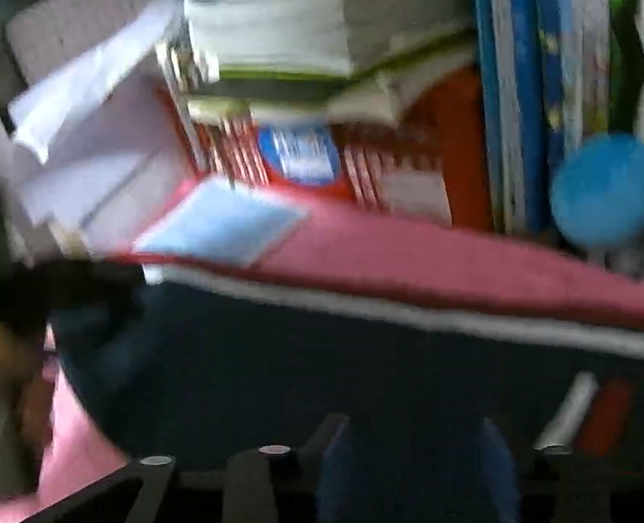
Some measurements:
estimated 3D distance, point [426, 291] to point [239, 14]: 24.0 centimetres.
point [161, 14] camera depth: 47.6 centimetres.
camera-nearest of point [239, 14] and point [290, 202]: Point [239, 14].
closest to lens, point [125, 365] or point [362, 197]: Point [125, 365].
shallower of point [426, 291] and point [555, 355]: Point [555, 355].
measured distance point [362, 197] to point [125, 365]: 23.3 centimetres.
